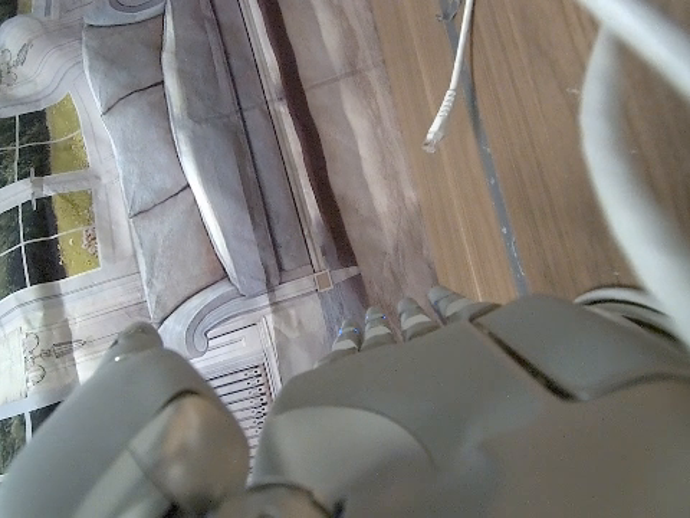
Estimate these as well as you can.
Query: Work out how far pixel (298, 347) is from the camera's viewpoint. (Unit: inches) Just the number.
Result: 19.1
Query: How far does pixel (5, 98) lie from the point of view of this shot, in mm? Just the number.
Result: 601
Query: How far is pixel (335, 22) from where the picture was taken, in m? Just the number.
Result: 0.576
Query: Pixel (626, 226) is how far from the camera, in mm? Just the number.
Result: 153
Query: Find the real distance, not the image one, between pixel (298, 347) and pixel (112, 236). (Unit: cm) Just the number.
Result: 39.6
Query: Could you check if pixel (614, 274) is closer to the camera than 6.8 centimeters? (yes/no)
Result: No
